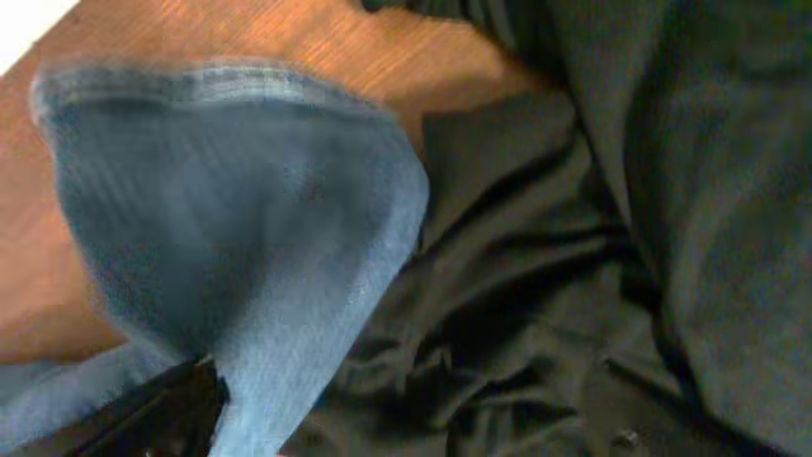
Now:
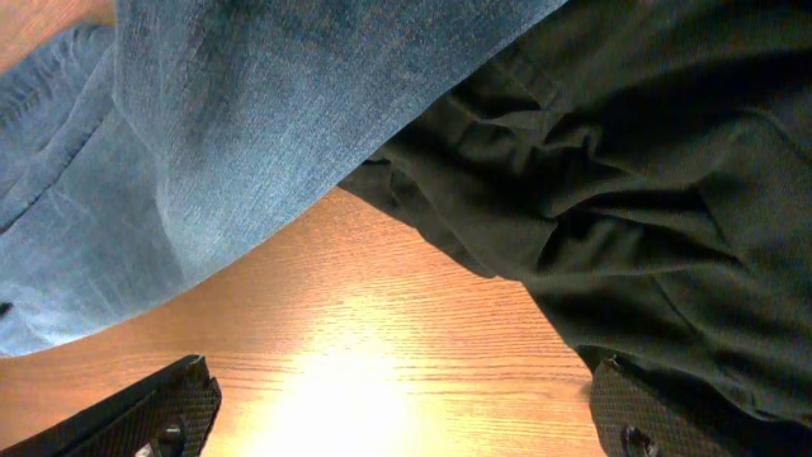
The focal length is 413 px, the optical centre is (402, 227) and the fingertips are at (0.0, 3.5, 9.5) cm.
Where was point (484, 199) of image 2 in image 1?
[384, 430]
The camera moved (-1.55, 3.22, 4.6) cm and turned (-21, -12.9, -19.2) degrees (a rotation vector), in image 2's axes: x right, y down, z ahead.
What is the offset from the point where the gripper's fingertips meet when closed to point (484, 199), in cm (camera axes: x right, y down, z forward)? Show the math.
Match in image 1: (384, 430)
Lens distortion: small
Without the rotation = (384, 430) rotated by (21, 12.9, 19.2) degrees = (438, 266)
Disparity in y = 266 - 199 = 67 px
Pixels from centre = 266 - 227 = 39 px
Depth = (focal length * move down - pixels from centre * move ahead) / disparity = (413 * 3.22 - 39 * 4.6) / 67 = (1329.86 - 179.4) / 67 = 1150.46 / 67 = 17.2 cm
Right of the camera = (x - centre x) * depth / focal length = (484 - 402) * 17.2 / 413 = 3.4 cm
Down from the camera = (y - centre y) * depth / focal length = (199 - 227) * 17.2 / 413 = -1.2 cm
From the fingertips = (right, down, depth) - fingertips = (3.4, -1.2, 17.2) - (0.0, 3.5, 9.5) = (3.4, -4.7, 7.7) cm
Between the fingers? no
